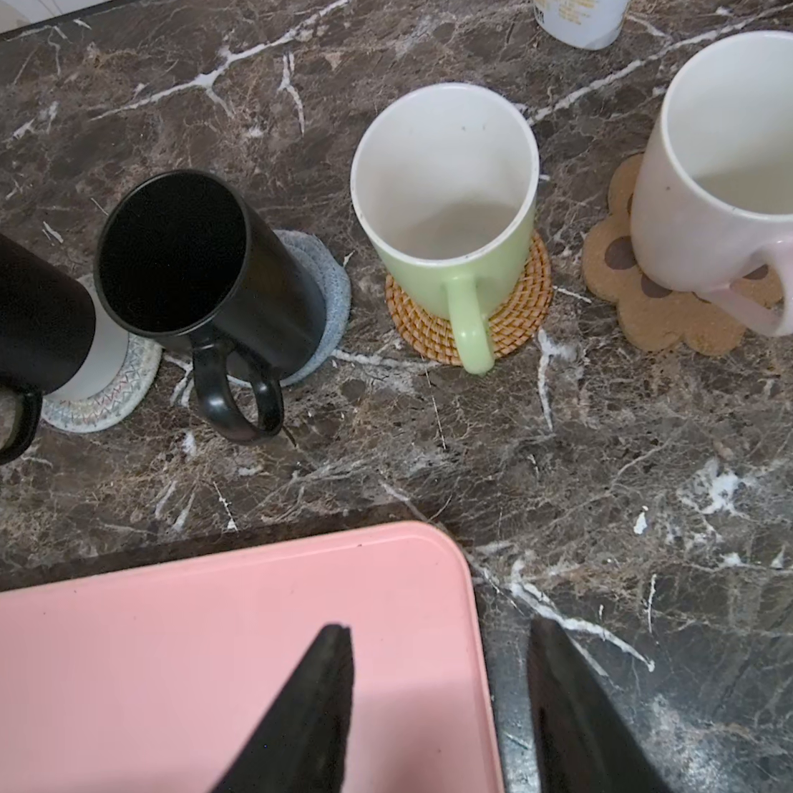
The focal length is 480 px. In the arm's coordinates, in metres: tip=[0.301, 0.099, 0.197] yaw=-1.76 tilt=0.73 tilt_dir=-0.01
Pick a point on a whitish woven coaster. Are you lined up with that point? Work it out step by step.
Whitish woven coaster: pixel (127, 392)
Where the gripper would land if it went straight down: (492, 559)
Offset right in the picture ≈ -0.241 m
Offset up in the picture ≈ 0.092 m
Picture right, in the arm's axes = (cos(yaw), sin(yaw)) = (cos(-1.76), sin(-1.76)) = (-0.188, -0.982)
Picture up, in the arm's axes = (-sin(yaw), cos(yaw)) = (0.982, -0.188)
Move = offset right · picture right + offset up · picture up = -0.241 · (-0.188, -0.982) + 0.092 · (0.982, -0.188) = (0.136, 0.219) m
Target = tip + move = (0.301, 0.099) + (0.136, 0.219) = (0.437, 0.318) m
Distance to move = √(0.136² + 0.219²) = 0.258 m
Lined up (within 0.02 m)? 0.258 ≥ 0.02, so no
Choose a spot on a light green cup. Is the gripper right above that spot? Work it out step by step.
Light green cup: pixel (446, 195)
Where the gripper would land if it went straight down: (492, 559)
Offset right in the picture ≈ -0.020 m
Offset up in the picture ≈ 0.186 m
Picture right, in the arm's axes = (cos(yaw), sin(yaw)) = (cos(-1.76), sin(-1.76)) = (-0.188, -0.982)
Picture up, in the arm's axes = (-sin(yaw), cos(yaw)) = (0.982, -0.188)
Move = offset right · picture right + offset up · picture up = -0.020 · (-0.188, -0.982) + 0.186 · (0.982, -0.188) = (0.186, -0.015) m
Target = tip + move = (0.301, 0.099) + (0.186, -0.015) = (0.487, 0.084) m
Distance to move = √(0.186² + (-0.015)²) = 0.187 m
Lined up (within 0.02 m)? 0.187 ≥ 0.02, so no
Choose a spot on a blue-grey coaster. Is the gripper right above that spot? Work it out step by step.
Blue-grey coaster: pixel (334, 295)
Where the gripper would land if it went straight down: (492, 559)
Offset right in the picture ≈ -0.101 m
Offset up in the picture ≈ 0.151 m
Picture right, in the arm's axes = (cos(yaw), sin(yaw)) = (cos(-1.76), sin(-1.76)) = (-0.188, -0.982)
Picture up, in the arm's axes = (-sin(yaw), cos(yaw)) = (0.982, -0.188)
Move = offset right · picture right + offset up · picture up = -0.101 · (-0.188, -0.982) + 0.151 · (0.982, -0.188) = (0.167, 0.071) m
Target = tip + move = (0.301, 0.099) + (0.167, 0.071) = (0.468, 0.170) m
Distance to move = √(0.167² + 0.071²) = 0.181 m
Lined up (within 0.02 m)? 0.181 ≥ 0.02, so no
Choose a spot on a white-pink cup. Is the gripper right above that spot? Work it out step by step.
White-pink cup: pixel (752, 162)
Where the gripper would land if it went straight down: (492, 559)
Offset right in the picture ≈ 0.137 m
Offset up in the picture ≈ 0.186 m
Picture right, in the arm's axes = (cos(yaw), sin(yaw)) = (cos(-1.76), sin(-1.76)) = (-0.188, -0.982)
Picture up, in the arm's axes = (-sin(yaw), cos(yaw)) = (0.982, -0.188)
Move = offset right · picture right + offset up · picture up = 0.137 · (-0.188, -0.982) + 0.186 · (0.982, -0.188) = (0.157, -0.170) m
Target = tip + move = (0.301, 0.099) + (0.157, -0.170) = (0.458, -0.071) m
Distance to move = √(0.157² + (-0.170)²) = 0.231 m
Lined up (within 0.02 m)? 0.231 ≥ 0.02, so no
